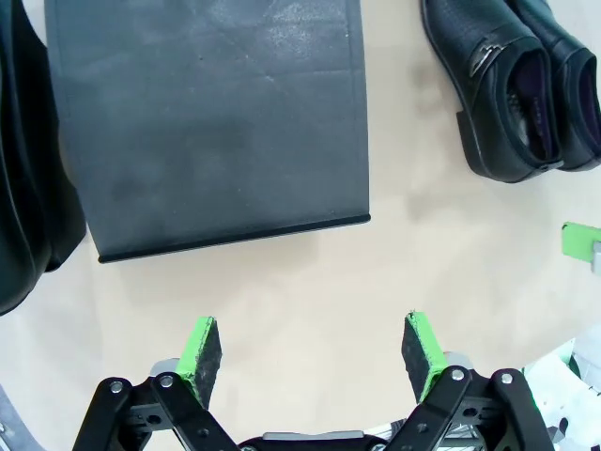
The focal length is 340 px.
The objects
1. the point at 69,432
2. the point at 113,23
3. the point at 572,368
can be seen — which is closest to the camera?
the point at 113,23

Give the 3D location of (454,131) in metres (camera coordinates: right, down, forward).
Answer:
(0.159, -0.101, 0.315)

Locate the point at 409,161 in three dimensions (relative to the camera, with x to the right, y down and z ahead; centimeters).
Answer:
(10.6, -6.6, 31.4)

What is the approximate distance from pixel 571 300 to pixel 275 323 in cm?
44.9

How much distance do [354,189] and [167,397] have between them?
193 mm

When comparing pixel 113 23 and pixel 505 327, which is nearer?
pixel 113 23

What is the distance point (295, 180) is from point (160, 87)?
0.111m

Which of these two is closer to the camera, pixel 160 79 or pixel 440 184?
pixel 160 79

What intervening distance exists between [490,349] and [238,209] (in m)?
0.372

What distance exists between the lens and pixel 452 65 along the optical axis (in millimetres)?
275

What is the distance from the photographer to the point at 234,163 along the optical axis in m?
0.221

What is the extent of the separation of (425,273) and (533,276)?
178mm

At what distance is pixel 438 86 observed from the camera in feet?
0.993

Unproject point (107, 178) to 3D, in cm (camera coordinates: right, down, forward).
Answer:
(-13.3, -3.5, 20.6)

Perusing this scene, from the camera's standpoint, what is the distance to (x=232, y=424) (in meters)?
0.344

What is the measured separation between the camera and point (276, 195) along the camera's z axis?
236 mm

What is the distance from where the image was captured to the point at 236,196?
0.759ft

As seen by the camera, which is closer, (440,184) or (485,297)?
(440,184)

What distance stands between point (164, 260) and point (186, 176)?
0.113 m

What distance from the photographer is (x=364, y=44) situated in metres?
0.284

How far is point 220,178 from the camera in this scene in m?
0.224

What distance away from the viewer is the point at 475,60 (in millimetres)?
244

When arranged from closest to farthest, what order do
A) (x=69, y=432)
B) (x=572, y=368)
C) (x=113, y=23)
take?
(x=113, y=23)
(x=69, y=432)
(x=572, y=368)
